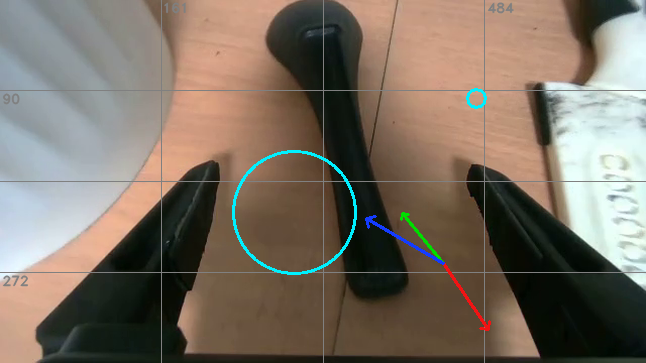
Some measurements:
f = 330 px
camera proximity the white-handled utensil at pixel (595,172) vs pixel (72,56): pixel (72,56)
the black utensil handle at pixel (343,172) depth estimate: 12.3 cm
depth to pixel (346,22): 14.1 cm
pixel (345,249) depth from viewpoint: 11.7 cm
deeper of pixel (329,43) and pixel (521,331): pixel (329,43)
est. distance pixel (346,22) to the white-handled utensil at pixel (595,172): 11.7 cm
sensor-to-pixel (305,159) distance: 13.7 cm
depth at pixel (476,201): 12.2 cm
